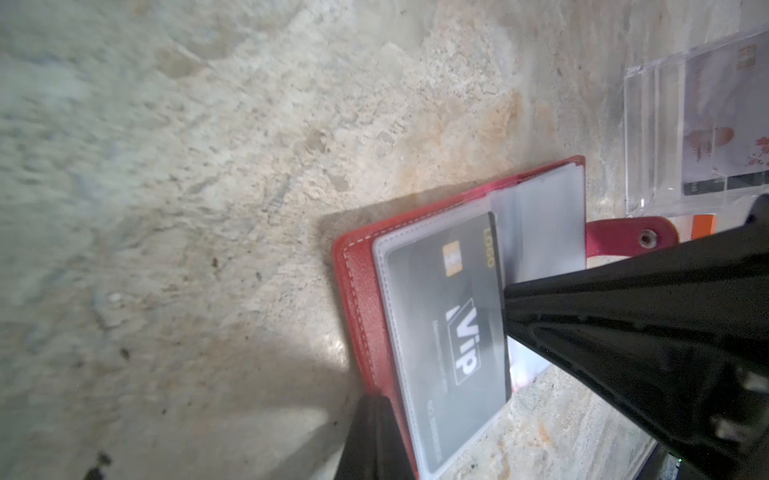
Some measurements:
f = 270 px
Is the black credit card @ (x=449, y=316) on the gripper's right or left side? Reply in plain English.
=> Right!
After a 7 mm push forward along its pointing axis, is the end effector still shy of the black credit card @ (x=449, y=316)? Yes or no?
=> Yes.
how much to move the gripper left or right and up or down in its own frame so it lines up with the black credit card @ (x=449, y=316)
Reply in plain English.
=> The gripper should go 30 mm right and 24 mm up.
